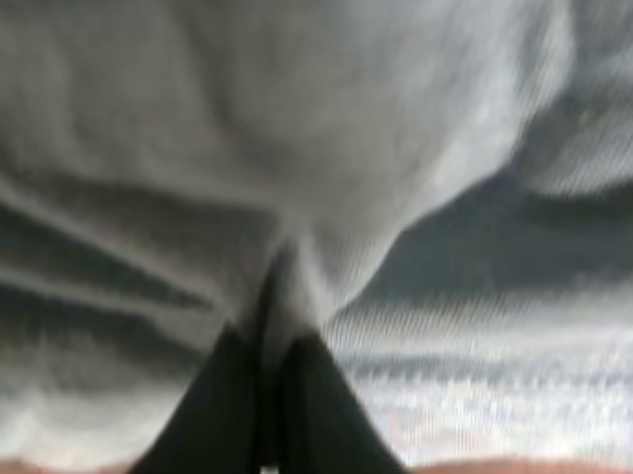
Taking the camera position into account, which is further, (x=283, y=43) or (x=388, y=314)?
(x=388, y=314)

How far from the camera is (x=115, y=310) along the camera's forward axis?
0.342 feet

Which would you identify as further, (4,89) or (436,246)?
(436,246)

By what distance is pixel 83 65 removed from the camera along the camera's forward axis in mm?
84

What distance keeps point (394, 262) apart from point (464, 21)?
0.042m

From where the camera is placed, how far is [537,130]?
0.096 m

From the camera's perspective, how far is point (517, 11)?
0.281ft

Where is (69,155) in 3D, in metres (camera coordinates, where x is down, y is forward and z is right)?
(-0.013, 0.091, -0.039)

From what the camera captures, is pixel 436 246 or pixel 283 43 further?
pixel 436 246

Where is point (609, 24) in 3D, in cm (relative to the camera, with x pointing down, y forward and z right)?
(-3.0, 8.7, 4.2)

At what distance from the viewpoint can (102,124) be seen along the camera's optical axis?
89mm

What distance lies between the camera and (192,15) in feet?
0.267

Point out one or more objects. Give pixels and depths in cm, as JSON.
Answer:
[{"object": "blue-grey fabric", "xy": [292, 118], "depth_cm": 9.0}]

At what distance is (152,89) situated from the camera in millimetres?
87

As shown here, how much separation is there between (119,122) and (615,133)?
0.077 m

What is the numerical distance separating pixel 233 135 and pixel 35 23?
0.106 ft

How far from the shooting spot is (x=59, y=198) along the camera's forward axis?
0.094 metres

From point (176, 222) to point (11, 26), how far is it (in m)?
0.038
